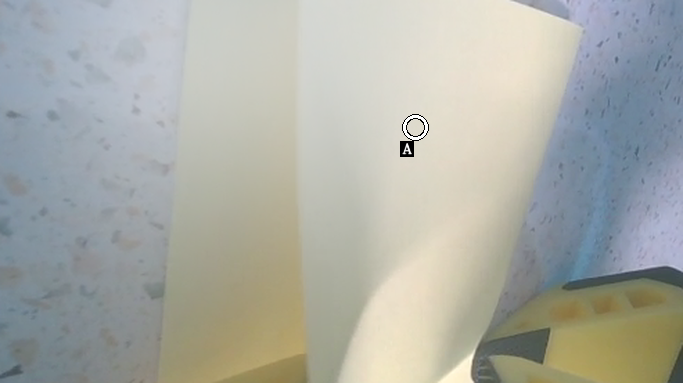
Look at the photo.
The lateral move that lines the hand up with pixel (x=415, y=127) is one millimetre to the right.
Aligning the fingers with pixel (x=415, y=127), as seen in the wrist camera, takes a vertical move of thirty-three millimetres up.
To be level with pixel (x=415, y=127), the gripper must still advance thirty-three millimetres.
